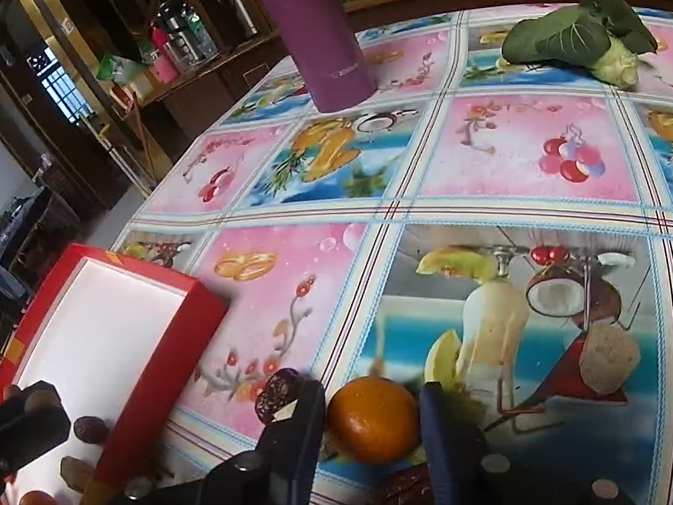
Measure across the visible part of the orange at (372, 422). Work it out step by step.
Actual size ~ 3.0 cm
Edges: (370, 375), (375, 464)
Size in the image = sqrt((375 - 370)**2 + (464 - 375)**2) = 89 px
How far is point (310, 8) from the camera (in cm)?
23.2
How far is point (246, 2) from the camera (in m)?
0.952
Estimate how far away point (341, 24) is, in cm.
25.4
